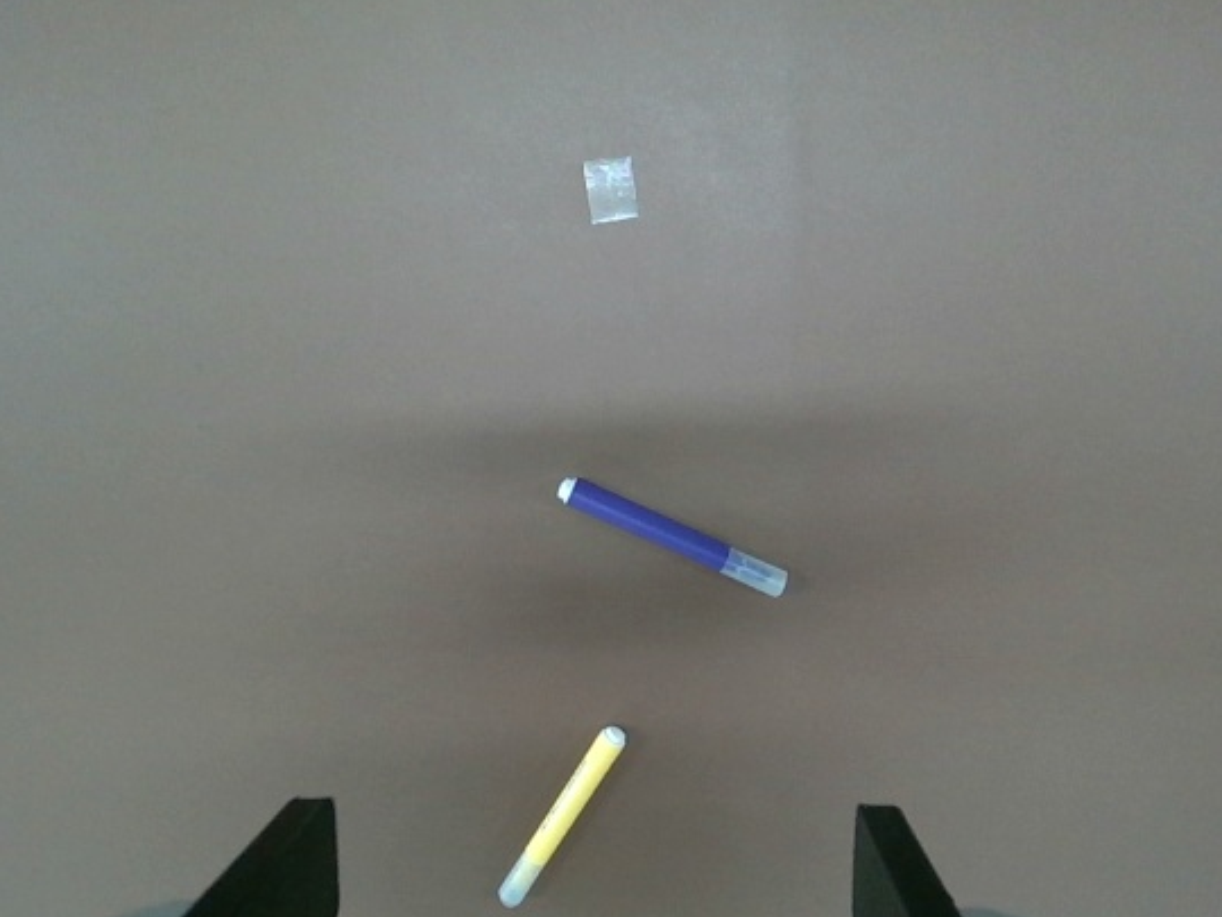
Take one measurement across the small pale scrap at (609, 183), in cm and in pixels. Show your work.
True size: about 3.0 cm
Endpoints: (607, 160), (615, 222)
Apparent size = sqrt((615 - 607)^2 + (222 - 160)^2) = 63 px
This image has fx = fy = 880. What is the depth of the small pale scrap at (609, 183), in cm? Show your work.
Distance = focal length * true size / apparent size = 880 * 3.0 / 63 = 41.9 cm
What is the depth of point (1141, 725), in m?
0.504
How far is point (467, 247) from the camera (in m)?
0.444
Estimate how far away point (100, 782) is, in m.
0.522
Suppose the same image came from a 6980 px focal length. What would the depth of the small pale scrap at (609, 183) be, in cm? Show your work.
Distance = focal length * true size / apparent size = 6980 * 3.0 / 63 = 332.4 cm
